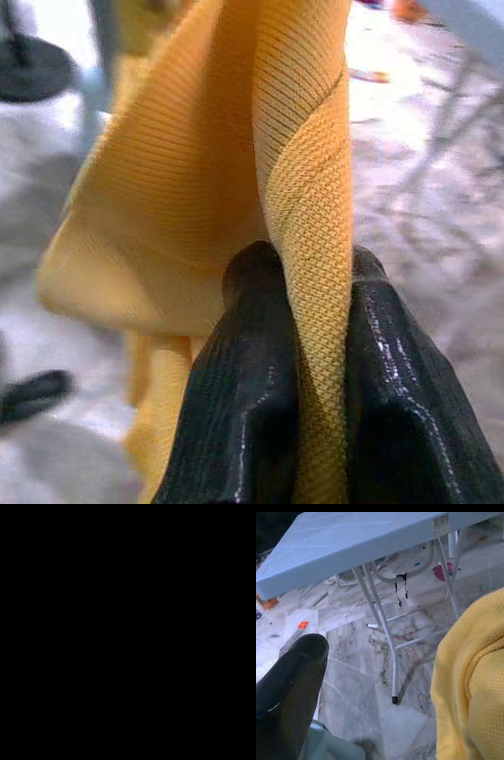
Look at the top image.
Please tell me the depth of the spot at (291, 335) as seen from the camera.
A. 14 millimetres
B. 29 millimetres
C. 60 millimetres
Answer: C
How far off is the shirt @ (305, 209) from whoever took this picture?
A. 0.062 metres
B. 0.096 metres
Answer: A
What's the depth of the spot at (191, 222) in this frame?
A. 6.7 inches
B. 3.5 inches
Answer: B
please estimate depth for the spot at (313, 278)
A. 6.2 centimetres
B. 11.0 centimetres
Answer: A
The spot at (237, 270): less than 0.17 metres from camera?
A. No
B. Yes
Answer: B
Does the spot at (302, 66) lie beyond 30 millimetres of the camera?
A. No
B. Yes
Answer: B
